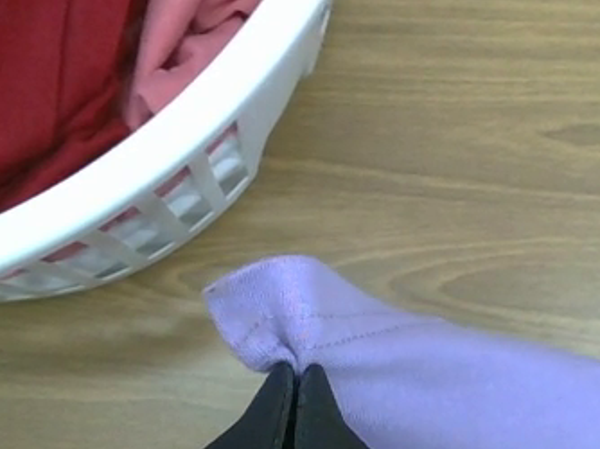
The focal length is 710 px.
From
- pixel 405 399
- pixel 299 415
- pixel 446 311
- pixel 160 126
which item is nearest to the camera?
pixel 299 415

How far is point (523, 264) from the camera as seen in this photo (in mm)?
319

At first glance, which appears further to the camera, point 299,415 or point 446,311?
point 446,311

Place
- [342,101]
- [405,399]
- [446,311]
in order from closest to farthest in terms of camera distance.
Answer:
1. [405,399]
2. [446,311]
3. [342,101]

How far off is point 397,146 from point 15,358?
0.202 metres

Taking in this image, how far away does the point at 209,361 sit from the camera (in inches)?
12.42

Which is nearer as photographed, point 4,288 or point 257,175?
point 4,288

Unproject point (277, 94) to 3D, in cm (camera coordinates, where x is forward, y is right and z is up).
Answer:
(26.3, -0.8, 4.7)

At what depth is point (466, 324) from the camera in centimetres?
31.3

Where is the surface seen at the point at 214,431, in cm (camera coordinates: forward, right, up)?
(30.8, -3.8, -9.3)

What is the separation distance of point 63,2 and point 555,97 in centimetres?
22.4

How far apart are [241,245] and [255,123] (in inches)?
3.37

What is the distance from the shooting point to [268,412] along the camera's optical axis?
0.111 m

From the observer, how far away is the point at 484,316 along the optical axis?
1.030ft

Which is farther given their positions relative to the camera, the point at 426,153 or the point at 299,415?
the point at 426,153

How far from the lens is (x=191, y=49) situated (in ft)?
0.807

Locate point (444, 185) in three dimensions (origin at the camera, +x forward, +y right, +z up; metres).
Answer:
(0.329, 0.068, 0.018)

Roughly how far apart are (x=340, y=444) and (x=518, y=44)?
291 millimetres

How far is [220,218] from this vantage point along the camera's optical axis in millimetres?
331

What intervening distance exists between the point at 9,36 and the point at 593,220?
9.89 inches

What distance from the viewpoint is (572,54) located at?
1.119 ft

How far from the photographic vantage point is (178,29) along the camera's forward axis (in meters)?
0.243

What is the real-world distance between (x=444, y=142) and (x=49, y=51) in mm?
183
